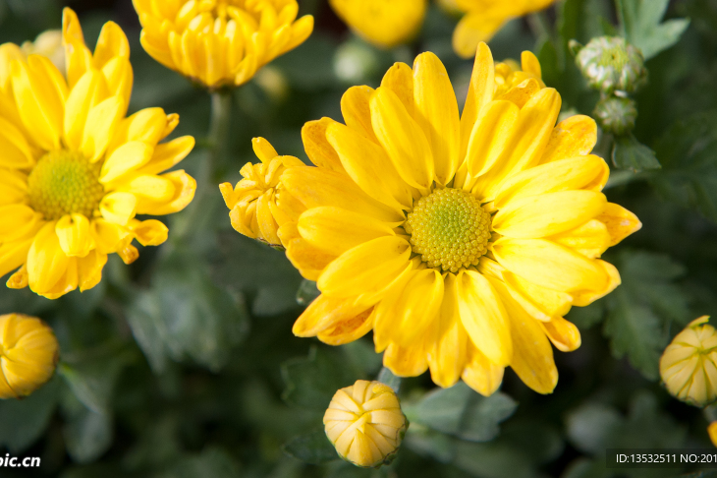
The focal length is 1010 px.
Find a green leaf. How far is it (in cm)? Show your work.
Pixel: (643, 308)
Opposite edges: (636, 369), (652, 254)
Apparent size = √((652 - 636)² + (369 - 254)²) = 116 px
Actual size ≈ 2.1 cm
Distance = focal length · actual size / apparent size = 1010 · 2.1 / 116 = 18.3 cm
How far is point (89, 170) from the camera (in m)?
0.166
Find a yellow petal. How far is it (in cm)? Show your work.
Pixel: (484, 317)
Opposite edges: (465, 270), (504, 364)
Apparent size = √((504 - 465)² + (364 - 270)²) = 102 px
Actual size ≈ 1.5 cm
Distance = focal length · actual size / apparent size = 1010 · 1.5 / 102 = 14.9 cm
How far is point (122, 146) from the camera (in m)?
0.156
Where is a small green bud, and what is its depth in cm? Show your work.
Pixel: (612, 65)
Opposite edges: (578, 52), (645, 77)
Apparent size = √((645 - 578)² + (77 - 52)²) = 72 px
Actual size ≈ 1.2 cm
Distance = focal length · actual size / apparent size = 1010 · 1.2 / 72 = 16.8 cm
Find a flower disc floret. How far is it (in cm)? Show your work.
Pixel: (449, 229)
Opposite edges: (413, 207), (485, 253)
Apparent size = √((485 - 413)² + (253 - 207)²) = 85 px
Actual size ≈ 1.3 cm
Distance = focal length · actual size / apparent size = 1010 · 1.3 / 85 = 15.4 cm
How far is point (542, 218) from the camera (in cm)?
14.6
